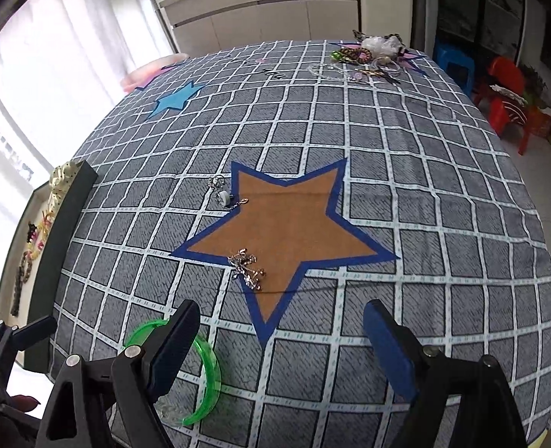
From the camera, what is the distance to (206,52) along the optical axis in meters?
1.213

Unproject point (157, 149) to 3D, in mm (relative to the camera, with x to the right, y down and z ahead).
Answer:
(-153, -99, 267)

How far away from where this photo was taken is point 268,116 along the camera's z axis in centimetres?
25.8

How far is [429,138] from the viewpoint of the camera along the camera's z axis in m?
0.207

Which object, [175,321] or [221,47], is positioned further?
[221,47]

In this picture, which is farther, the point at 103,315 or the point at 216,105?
the point at 216,105

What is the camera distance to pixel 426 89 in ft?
0.905

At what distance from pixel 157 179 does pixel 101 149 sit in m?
0.225

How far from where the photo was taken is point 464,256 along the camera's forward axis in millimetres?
134

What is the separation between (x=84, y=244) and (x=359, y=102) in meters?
0.375

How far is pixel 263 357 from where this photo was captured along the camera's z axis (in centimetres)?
12.7

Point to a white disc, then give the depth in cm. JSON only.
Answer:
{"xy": [224, 198], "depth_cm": 18.7}

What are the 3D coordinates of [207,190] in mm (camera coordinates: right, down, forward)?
(-63, -31, 209)

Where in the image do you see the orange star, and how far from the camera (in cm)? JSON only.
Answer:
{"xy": [287, 227], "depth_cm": 17.3}

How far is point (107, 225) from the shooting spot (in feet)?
0.697

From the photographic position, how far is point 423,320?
12.0cm

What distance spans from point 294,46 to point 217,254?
510 mm

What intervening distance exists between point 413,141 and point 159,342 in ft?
0.876

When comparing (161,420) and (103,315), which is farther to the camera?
(103,315)
